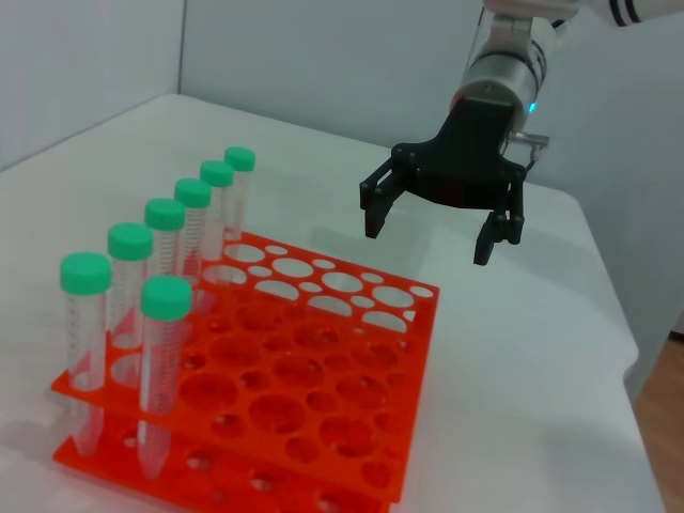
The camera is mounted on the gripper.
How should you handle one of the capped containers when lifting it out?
Grip it gently and lift it straight up so it clears its hole without tipping the others.
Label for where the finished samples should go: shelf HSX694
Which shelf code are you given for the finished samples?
The finished samples should go to shelf HSX694.
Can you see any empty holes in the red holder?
Yes, many are empty.
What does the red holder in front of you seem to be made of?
It seems to be made of plastic.
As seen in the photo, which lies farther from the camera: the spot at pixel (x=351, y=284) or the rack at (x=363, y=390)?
the spot at pixel (x=351, y=284)
